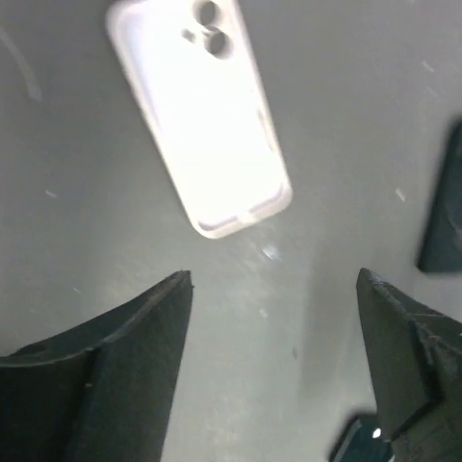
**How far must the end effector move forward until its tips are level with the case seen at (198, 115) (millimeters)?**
136

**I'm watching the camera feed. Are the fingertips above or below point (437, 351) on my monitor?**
above

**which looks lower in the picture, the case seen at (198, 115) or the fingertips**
the fingertips

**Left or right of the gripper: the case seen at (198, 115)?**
left

